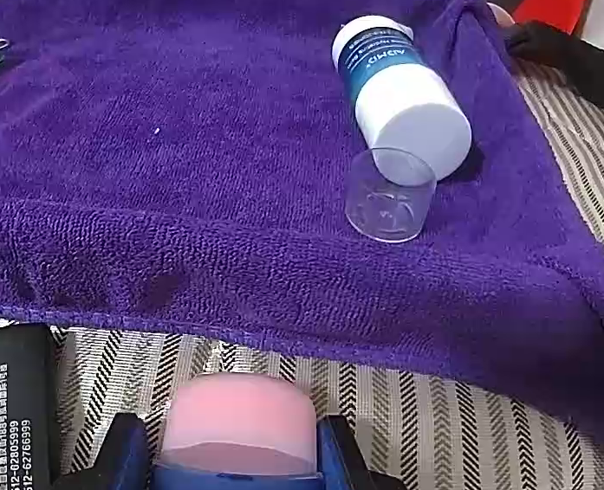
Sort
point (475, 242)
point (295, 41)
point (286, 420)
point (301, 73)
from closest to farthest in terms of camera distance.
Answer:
point (286, 420)
point (475, 242)
point (301, 73)
point (295, 41)

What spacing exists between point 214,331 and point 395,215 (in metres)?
0.074

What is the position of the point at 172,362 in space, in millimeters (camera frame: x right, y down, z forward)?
(-33, 30, 133)

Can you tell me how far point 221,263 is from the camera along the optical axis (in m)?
0.119

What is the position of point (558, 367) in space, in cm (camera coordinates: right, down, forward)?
(6.7, 2.9, 12.3)

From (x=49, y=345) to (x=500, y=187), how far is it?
149 mm

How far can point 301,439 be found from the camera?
0.108 meters

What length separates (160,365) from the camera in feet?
0.433

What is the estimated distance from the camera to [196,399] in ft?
0.364

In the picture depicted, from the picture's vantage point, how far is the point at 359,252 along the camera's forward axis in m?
0.118

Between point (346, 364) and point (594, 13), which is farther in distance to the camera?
point (594, 13)

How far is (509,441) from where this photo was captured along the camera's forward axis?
12.5cm

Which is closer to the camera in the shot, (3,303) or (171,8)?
(3,303)

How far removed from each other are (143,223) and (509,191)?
0.115 meters

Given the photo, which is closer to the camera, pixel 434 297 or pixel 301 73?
pixel 434 297

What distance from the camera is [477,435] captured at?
125 millimetres

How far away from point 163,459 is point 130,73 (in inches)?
7.30

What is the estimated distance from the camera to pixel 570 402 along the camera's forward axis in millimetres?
126

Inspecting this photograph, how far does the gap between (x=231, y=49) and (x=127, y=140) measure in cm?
8.9

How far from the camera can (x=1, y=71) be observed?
23.2cm

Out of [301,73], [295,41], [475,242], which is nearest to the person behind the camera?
[475,242]

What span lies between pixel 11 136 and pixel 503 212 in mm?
188

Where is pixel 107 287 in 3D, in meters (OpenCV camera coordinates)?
(-0.048, 0.010, 0.126)
